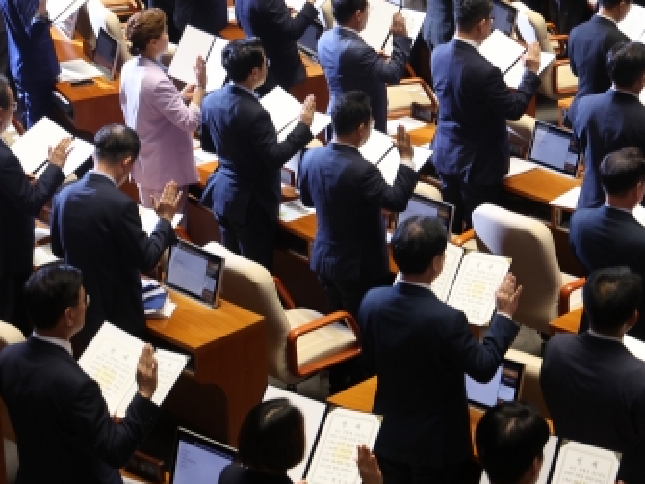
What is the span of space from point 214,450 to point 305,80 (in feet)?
15.3

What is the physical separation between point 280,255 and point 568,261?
1.52 meters

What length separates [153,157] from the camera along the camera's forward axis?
7.82 meters

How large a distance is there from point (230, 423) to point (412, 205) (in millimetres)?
1425

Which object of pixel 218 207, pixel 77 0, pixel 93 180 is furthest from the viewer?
pixel 77 0

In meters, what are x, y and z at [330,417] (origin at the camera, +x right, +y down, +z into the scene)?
(0.02, 0.53, 4.71)

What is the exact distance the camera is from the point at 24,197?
6730mm

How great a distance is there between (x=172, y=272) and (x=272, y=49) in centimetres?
282

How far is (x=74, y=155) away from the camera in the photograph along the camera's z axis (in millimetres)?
7119

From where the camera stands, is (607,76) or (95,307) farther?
(607,76)

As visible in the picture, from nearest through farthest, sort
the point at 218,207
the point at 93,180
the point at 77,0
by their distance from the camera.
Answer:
the point at 93,180 < the point at 218,207 < the point at 77,0

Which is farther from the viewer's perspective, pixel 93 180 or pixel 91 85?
pixel 91 85

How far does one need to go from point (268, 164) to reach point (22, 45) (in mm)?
2265

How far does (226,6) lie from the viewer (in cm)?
1024

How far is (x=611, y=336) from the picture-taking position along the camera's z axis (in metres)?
4.84

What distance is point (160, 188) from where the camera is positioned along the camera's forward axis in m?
7.93

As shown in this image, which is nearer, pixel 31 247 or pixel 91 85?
pixel 31 247

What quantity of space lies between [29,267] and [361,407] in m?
2.07

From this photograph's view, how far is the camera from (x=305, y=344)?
6927 mm

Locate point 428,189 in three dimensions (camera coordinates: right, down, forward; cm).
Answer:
(50, -24, 739)

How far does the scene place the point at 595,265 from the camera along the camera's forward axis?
19.7 ft

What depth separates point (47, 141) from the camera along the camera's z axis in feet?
22.6

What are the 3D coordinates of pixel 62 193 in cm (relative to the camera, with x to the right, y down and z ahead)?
(-105, -19, 630)
